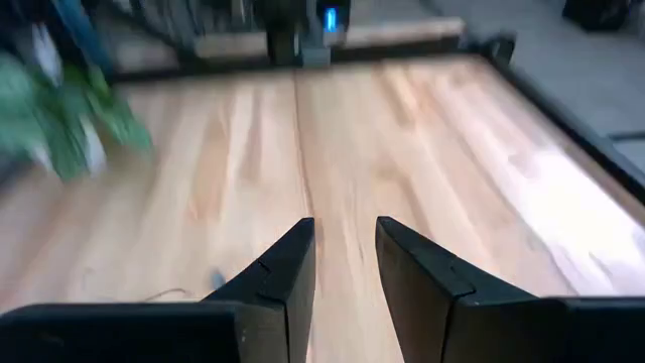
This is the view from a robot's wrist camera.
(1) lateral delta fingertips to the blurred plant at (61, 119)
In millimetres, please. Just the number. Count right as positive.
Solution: -290
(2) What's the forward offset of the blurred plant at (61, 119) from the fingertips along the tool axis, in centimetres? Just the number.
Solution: 25.6
